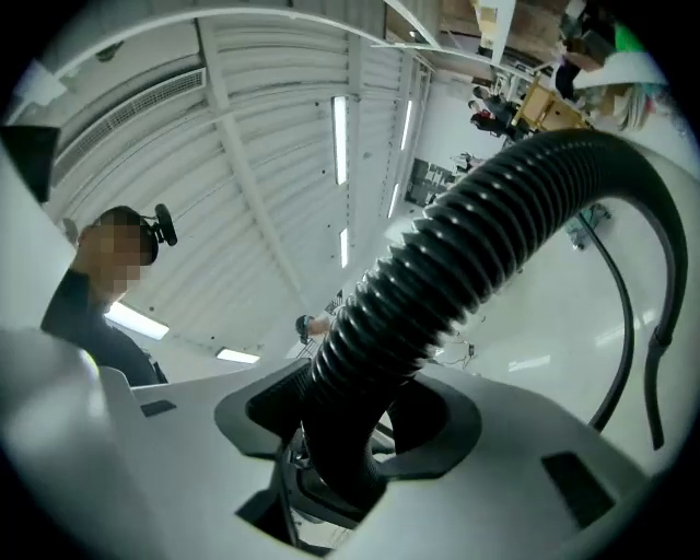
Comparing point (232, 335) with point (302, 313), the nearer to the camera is point (232, 335).
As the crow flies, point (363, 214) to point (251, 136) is 3.54 m.
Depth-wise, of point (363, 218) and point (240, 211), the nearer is point (240, 211).
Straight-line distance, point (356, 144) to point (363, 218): 2.26 m.
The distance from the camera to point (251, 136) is 1.28 m.
